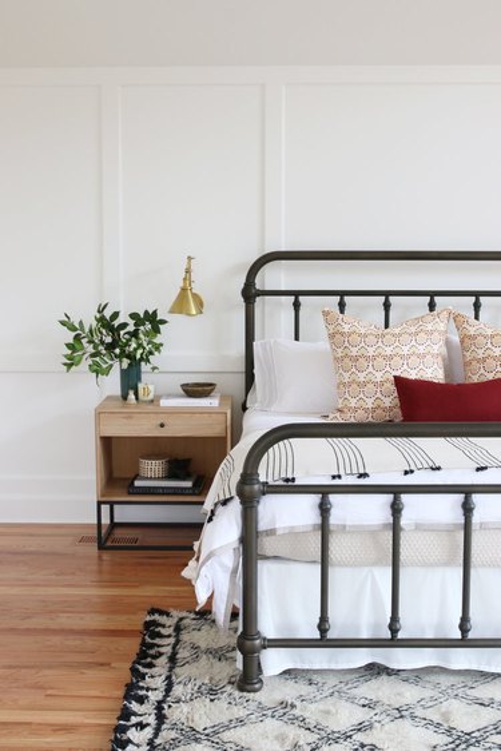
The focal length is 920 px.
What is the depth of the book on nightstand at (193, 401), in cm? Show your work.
Opposite edges: (159, 401), (220, 400)
True span ≈ 26.8 cm
Span in pixels = √((220 − 159)² + (401 − 400)²) = 61 px
Depth = focal length × true span / span in pixels = 920 × 26.8 / 61 = 404.2 cm
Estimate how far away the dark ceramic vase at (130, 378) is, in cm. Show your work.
Opposite edges: (136, 361), (136, 398)
True span ≈ 16.8 cm
Span in pixels = 398 − 361 = 37 px
Depth = focal length × true span / span in pixels = 920 × 16.8 / 37 = 417.7 cm
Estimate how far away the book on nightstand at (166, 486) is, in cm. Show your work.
Opposite edges: (129, 486), (203, 484)
True span ≈ 33.1 cm
Span in pixels = √((203 − 129)² + (486 − 484)²) = 74 px
Depth = focal length × true span / span in pixels = 920 × 33.1 / 74 = 411.5 cm
